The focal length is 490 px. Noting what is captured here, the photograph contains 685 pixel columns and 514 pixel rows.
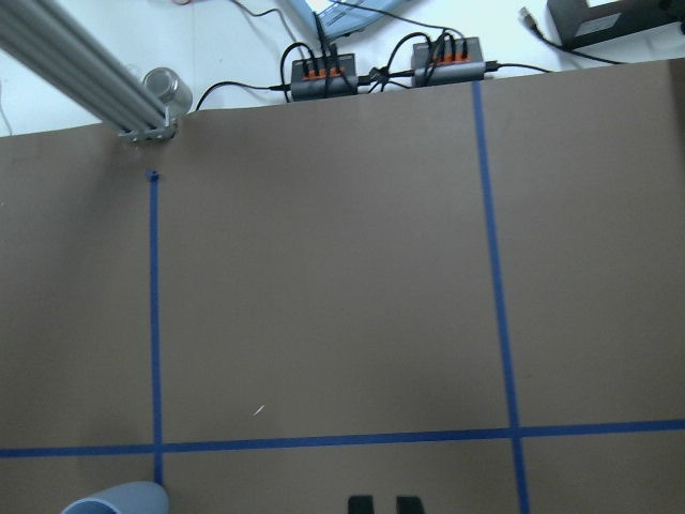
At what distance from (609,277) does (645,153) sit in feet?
0.48

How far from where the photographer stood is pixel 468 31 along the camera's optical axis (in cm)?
69.9

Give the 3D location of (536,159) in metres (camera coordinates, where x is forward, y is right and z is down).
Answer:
(0.564, 0.220, -0.110)

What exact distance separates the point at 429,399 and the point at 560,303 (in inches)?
6.90

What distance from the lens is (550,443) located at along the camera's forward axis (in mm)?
511

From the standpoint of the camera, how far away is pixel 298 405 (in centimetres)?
55.0

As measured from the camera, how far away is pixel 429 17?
2.325ft

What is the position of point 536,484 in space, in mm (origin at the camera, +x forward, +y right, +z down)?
(507, 198, 235)

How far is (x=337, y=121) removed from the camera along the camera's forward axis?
1.965 feet

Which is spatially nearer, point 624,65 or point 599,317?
point 599,317

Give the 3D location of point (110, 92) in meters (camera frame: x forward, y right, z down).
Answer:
(0.513, -0.242, -0.169)

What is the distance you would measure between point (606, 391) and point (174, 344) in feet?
1.56

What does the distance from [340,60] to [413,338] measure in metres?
0.40

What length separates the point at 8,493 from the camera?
0.57 m

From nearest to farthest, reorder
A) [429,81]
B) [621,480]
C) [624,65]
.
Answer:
[621,480]
[624,65]
[429,81]

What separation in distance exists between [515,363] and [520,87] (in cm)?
31.8

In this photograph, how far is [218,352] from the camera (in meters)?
0.57

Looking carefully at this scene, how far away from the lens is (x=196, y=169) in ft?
2.00

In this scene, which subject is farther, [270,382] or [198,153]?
[198,153]

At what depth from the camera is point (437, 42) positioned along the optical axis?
0.67 metres

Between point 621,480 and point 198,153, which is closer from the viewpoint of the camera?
point 621,480

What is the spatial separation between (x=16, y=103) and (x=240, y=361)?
0.57 m

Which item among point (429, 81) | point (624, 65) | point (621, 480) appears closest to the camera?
point (621, 480)
